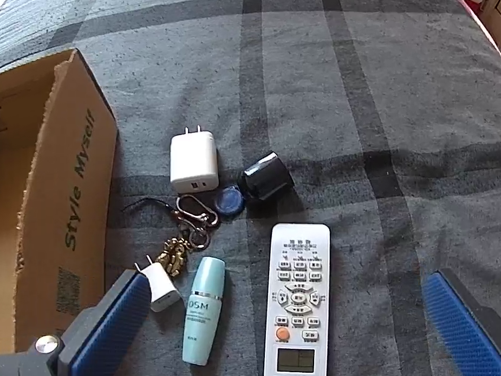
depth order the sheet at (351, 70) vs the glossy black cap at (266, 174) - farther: the sheet
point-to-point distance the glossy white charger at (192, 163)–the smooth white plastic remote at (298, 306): 153 mm
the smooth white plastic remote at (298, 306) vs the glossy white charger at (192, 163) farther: the glossy white charger
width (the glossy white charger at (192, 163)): 45 mm
